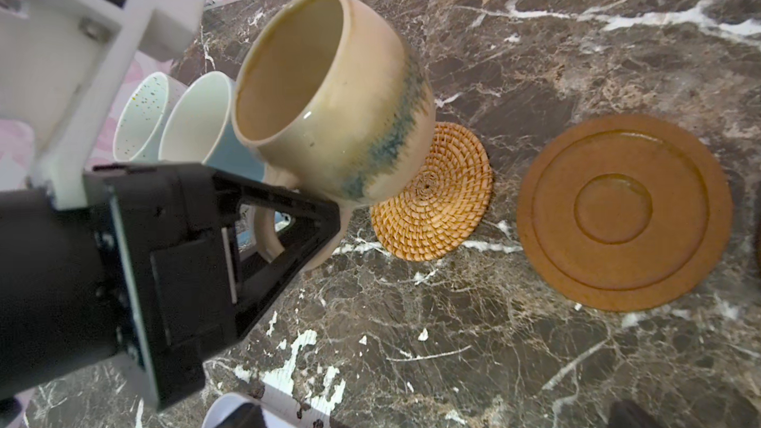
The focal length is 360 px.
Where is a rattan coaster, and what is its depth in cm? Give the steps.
Pixel: (431, 216)
Edge pixels: (394, 254), (480, 143)
Apparent span = √((480 - 394)² + (254 - 143)²) = 140 px
Actual span ≈ 10.2 cm
Distance = focal length × actual span / apparent span = 360 × 10.2 / 140 = 26.2 cm
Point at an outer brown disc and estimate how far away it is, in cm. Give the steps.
Pixel: (625, 207)
Edge pixels: (624, 115), (624, 310)
Apparent span = 310 - 115 = 195 px
Actual span ≈ 10.7 cm
Distance = focal length × actual span / apparent span = 360 × 10.7 / 195 = 19.8 cm
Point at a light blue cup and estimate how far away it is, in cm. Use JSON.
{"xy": [198, 139], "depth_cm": 28.4}
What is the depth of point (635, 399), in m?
0.18
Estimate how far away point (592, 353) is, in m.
0.20
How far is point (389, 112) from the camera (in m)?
0.17
